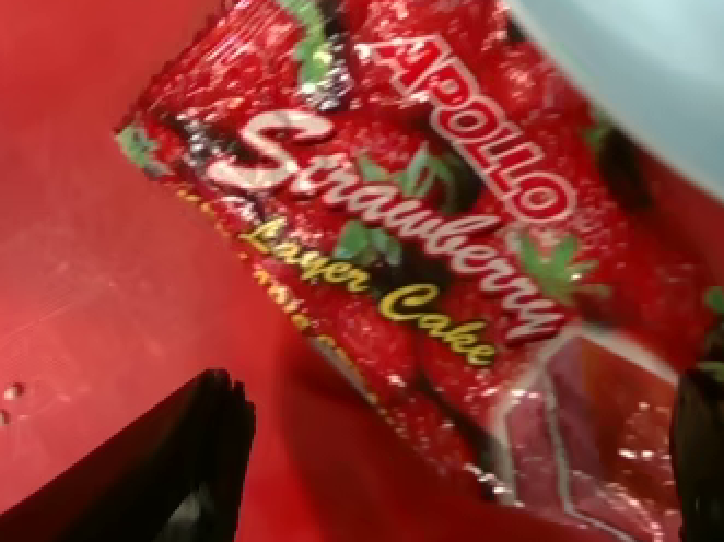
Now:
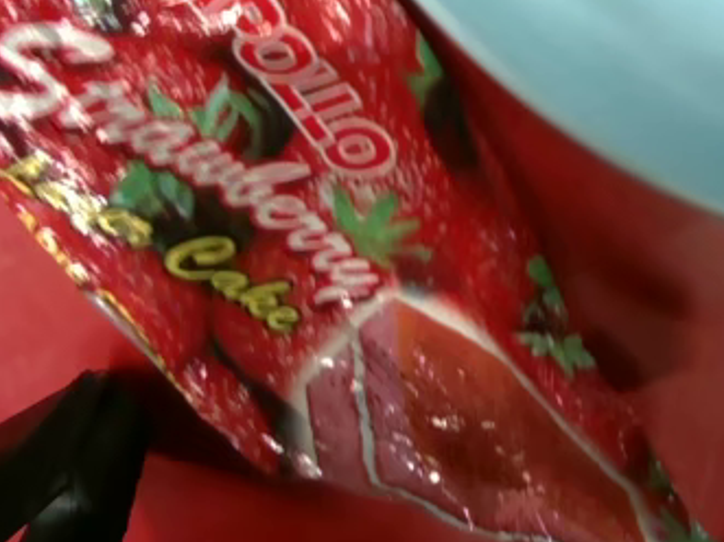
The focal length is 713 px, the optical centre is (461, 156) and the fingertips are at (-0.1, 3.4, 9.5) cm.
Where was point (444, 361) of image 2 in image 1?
[628, 394]
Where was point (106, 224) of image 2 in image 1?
[330, 275]
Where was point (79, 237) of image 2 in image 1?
[307, 288]
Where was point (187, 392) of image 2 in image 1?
[397, 425]
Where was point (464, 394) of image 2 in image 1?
[648, 426]
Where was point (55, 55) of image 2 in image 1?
[287, 136]
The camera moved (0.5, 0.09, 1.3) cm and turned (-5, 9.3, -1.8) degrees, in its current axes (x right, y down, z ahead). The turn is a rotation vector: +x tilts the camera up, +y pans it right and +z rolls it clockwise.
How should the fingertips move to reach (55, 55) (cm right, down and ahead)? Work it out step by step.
Match in image 1: (287, 136)
Lens distortion: small
Corrected for the turn = (287, 136) rotated by (5, -9.3, 1.8) degrees = (158, 63)
Parallax in x = 158 - 55 = 103 px
Pixels from centre = 158 - 461 = -303 px
Depth = (focal length * move right - pixels from centre * move ahead) / parallax = (713 * 0.5 - (-303) * 1.3) / 103 = (356.5 - (-393.9)) / 103 = 750.4 / 103 = 7.3 cm
Right of the camera = (x - centre x) * depth / focal length = (55 - 461) * 7.3 / 713 = -4.2 cm
Down from the camera = (y - centre y) * depth / focal length = (55 - 156) * 7.3 / 713 = -1.0 cm
Offset = (right, down, depth) - fingertips = (-4.2, -1.0, 7.3) - (-0.1, 3.4, 9.5) = (-4.1, -4.4, -2.2) cm
Is that point where the fingertips would close? no
